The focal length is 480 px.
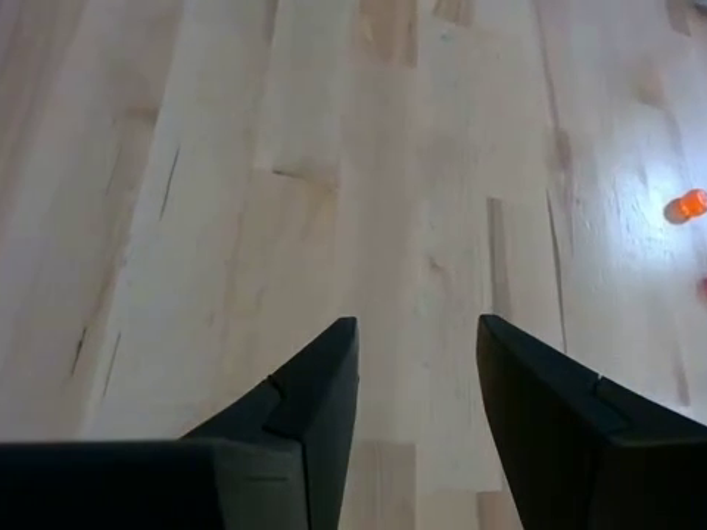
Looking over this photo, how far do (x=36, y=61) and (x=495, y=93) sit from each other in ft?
0.82

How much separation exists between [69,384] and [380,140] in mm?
185

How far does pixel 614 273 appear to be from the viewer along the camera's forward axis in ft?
0.93

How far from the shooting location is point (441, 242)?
25.6 centimetres

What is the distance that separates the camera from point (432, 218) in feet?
0.85

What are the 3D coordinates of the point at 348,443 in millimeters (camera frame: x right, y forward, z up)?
(-1, 90, -33)

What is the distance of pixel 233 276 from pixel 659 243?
0.27 meters

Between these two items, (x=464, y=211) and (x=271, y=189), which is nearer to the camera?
(x=271, y=189)

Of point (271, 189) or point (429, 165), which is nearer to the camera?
point (271, 189)

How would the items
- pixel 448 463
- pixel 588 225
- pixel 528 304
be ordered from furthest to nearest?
pixel 588 225 → pixel 528 304 → pixel 448 463

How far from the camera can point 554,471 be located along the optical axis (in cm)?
7.3

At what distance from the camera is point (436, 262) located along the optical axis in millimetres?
250

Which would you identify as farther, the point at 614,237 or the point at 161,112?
the point at 614,237

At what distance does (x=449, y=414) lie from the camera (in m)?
0.22

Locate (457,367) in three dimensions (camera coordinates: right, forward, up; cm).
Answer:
(5.1, 23.3, -5.0)

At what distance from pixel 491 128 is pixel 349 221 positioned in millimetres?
119

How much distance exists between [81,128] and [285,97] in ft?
0.32

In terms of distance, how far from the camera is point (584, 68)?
0.34 meters

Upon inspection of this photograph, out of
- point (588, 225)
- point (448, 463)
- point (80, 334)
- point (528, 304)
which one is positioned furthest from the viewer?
point (588, 225)

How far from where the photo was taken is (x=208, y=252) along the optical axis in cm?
21.8

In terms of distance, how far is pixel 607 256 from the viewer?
0.941 ft

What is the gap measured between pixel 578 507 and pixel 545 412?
0.047 feet

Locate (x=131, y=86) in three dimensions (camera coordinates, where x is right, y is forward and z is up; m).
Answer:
(-0.106, 0.234, 0.085)
